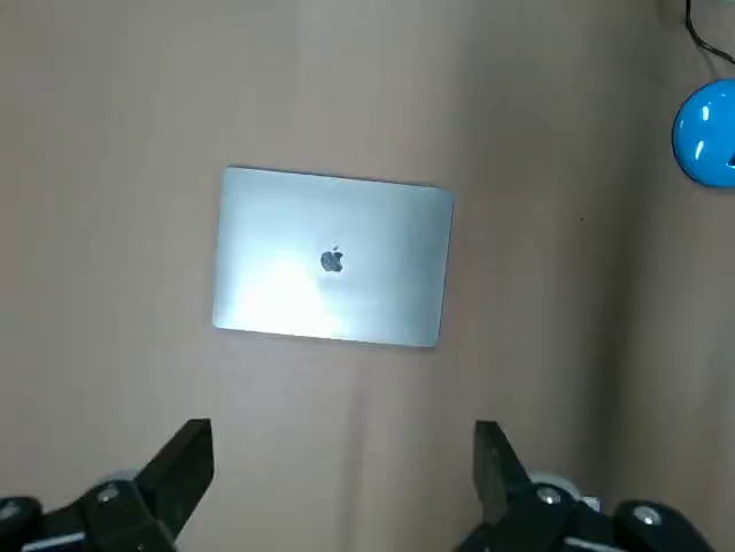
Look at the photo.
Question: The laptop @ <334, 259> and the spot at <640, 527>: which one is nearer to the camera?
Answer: The spot at <640, 527>.

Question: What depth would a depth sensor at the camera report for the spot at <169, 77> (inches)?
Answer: About 22.7 inches.

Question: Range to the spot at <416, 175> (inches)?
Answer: About 23.4 inches.

